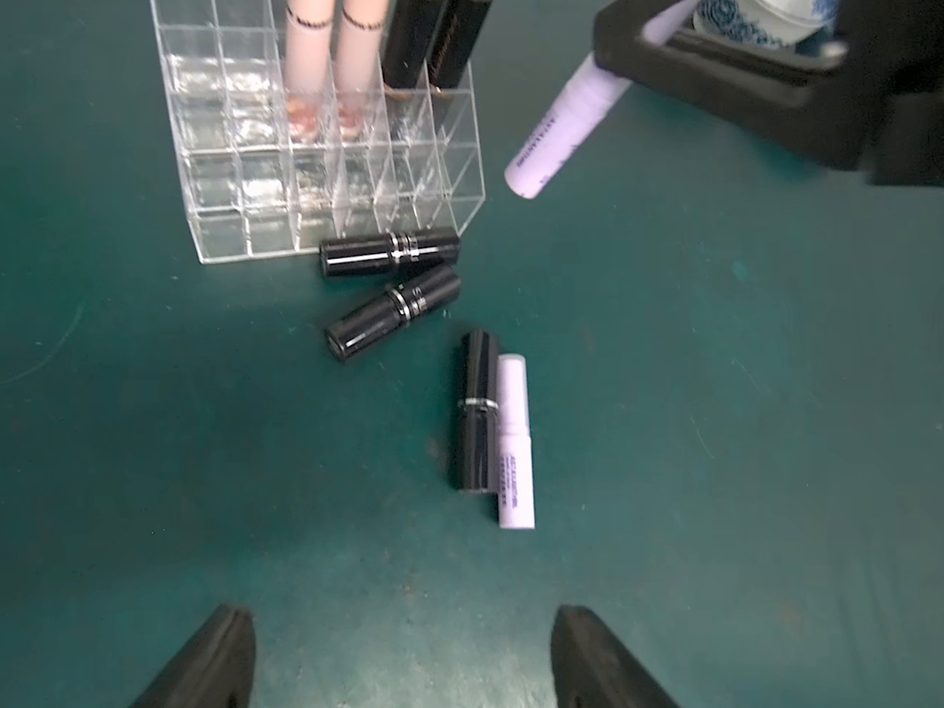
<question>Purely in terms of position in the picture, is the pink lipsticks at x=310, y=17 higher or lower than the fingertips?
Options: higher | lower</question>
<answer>higher</answer>
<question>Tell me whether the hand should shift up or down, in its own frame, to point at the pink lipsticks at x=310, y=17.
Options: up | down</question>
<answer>up</answer>
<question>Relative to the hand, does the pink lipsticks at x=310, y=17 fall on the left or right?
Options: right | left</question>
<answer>left</answer>
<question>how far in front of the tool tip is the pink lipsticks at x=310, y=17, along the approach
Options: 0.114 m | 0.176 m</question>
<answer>0.176 m</answer>
